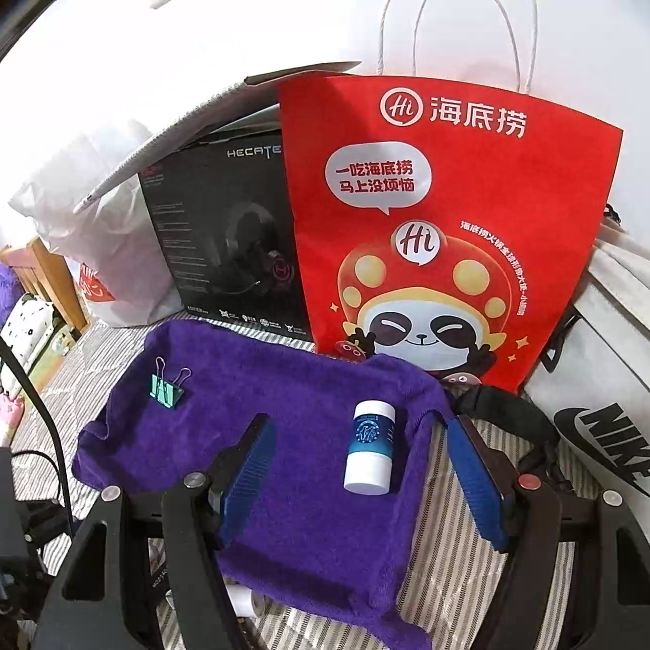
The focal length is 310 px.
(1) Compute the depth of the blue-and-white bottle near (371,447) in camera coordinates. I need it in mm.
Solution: About 228 millimeters
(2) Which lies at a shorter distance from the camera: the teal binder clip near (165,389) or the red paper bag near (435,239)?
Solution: The red paper bag
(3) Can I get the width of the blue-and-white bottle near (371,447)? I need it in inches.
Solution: About 1.4 inches
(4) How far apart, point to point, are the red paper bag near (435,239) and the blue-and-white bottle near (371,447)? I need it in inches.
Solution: About 6.4 inches
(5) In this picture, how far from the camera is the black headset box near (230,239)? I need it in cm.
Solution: About 27.8 centimeters
